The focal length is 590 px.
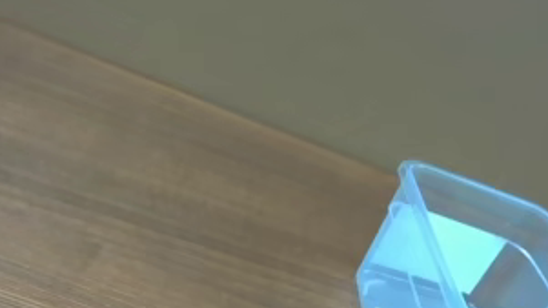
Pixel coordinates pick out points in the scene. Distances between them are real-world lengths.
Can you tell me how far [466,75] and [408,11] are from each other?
0.293ft

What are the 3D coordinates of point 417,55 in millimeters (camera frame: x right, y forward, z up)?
(142, 598, 97)

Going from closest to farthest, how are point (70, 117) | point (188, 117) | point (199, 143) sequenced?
1. point (70, 117)
2. point (199, 143)
3. point (188, 117)

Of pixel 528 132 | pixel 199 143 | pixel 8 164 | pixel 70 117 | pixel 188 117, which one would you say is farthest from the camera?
pixel 528 132

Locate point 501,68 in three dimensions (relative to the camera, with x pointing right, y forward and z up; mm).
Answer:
(225, 596, 84)

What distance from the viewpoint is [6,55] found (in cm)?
54.6

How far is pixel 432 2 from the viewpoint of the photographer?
573mm

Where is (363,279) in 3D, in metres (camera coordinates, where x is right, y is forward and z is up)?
(0.064, 0.425, -0.091)

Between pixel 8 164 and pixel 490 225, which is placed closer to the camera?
pixel 8 164

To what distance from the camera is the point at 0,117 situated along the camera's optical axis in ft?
1.489

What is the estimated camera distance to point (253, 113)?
637 mm

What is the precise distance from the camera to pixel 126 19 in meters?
0.602

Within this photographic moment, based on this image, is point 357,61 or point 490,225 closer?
point 490,225

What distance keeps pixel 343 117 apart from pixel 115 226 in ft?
1.021

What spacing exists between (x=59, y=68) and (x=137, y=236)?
241mm

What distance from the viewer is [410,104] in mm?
621

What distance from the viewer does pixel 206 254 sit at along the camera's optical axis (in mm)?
407

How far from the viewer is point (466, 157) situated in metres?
0.643

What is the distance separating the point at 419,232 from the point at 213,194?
0.187 m

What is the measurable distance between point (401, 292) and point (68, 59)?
0.408 metres

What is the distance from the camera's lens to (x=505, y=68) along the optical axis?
59.6 centimetres

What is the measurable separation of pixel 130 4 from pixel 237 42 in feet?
0.368

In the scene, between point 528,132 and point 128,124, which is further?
point 528,132
